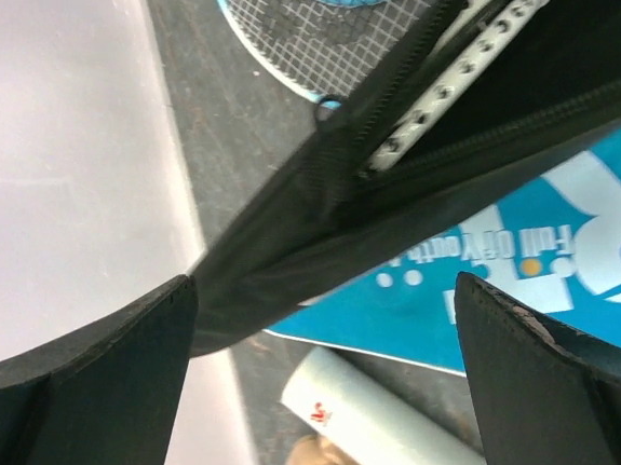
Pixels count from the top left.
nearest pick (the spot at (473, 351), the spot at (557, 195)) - the spot at (473, 351)
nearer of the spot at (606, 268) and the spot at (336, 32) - the spot at (606, 268)
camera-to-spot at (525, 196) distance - 289 mm
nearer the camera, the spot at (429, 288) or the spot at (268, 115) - the spot at (429, 288)
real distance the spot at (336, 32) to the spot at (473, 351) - 301 mm
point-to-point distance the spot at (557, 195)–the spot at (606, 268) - 51 mm
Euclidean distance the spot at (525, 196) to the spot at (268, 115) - 235 mm
